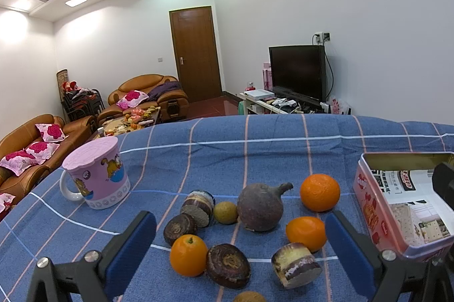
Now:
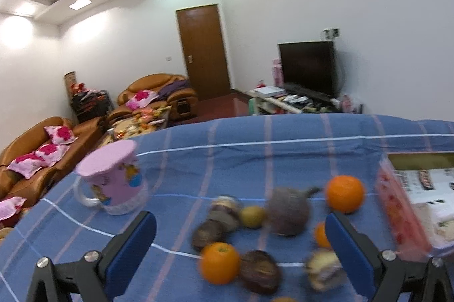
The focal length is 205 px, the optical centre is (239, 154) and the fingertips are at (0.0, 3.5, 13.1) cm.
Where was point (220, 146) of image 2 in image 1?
[199, 144]
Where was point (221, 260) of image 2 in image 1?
[189, 252]
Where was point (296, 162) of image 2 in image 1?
[274, 161]
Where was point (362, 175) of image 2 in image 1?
[339, 174]
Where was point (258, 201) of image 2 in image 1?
[232, 197]
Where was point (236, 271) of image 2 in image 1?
[204, 264]
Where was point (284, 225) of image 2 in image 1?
[255, 221]
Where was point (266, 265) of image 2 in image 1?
[233, 259]
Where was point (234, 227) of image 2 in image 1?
[207, 221]
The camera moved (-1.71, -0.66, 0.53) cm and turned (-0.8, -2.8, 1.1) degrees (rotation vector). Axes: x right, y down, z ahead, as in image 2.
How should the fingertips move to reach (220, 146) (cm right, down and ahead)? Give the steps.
Same point in image 1: (199, 144)
Lens distortion: small
Without the rotation = (199, 144) rotated by (0.8, 2.8, -1.1) degrees = (209, 142)
Disparity in x = 209 - 220 = -11 px
Pixels from centre = 209 - 239 = -30 px
Depth = (focal length * move right - pixels from centre * move ahead) / disparity = (205 * (-1.71) - (-30) * 0.53) / (-11) = (-350.55 - (-15.9)) / (-11) = -334.65 / (-11) = 30.4 cm
Right of the camera = (x - centre x) * depth / focal length = (220 - 239) * 30.4 / 205 = -2.8 cm
Down from the camera = (y - centre y) * depth / focal length = (146 - 154) * 30.4 / 205 = -1.2 cm
Offset = (right, down, depth) - fingertips = (-2.8, -1.2, 30.4) - (0.0, 3.5, 13.1) = (-2.8, -4.7, 17.3) cm
Between the fingers? no
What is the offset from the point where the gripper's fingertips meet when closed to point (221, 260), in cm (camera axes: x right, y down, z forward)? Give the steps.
Same point in image 1: (189, 252)
Lens distortion: too large to triangulate
Depth ~ 14.5 cm
Right of the camera ~ -1.4 cm
Down from the camera ~ 8.4 cm
Offset = (right, down, depth) - fingertips = (-1.4, 8.4, 14.5) - (0.0, 3.5, 13.1) = (-1.4, 4.9, 1.4) cm
Between the fingers? no
